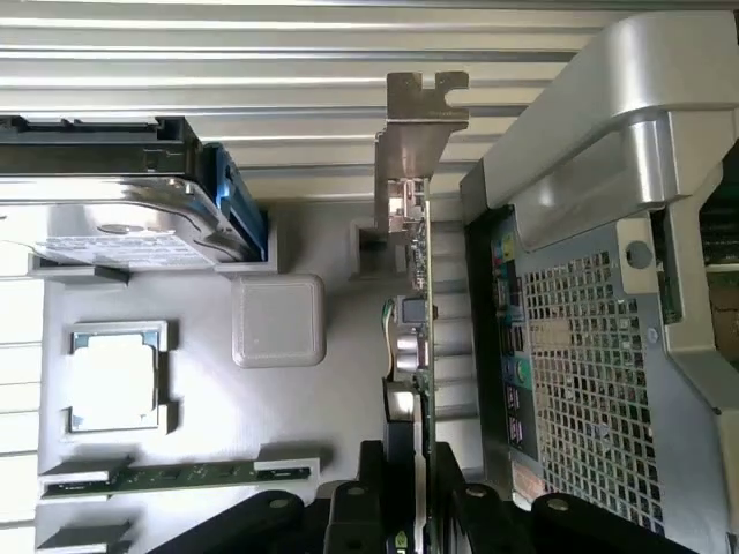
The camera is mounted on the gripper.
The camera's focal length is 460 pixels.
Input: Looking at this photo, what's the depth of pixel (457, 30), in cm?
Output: 31.8 centimeters, roughly.
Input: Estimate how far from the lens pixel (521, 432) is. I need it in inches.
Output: It's 10.2 inches away.
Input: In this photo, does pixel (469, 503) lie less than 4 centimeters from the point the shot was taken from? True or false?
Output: False
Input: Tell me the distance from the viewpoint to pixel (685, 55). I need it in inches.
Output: About 5.4 inches from the camera.
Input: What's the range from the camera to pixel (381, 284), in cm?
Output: Roughly 29.0 centimeters from the viewpoint.
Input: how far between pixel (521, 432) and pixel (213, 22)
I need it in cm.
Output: approx 32.9 centimeters
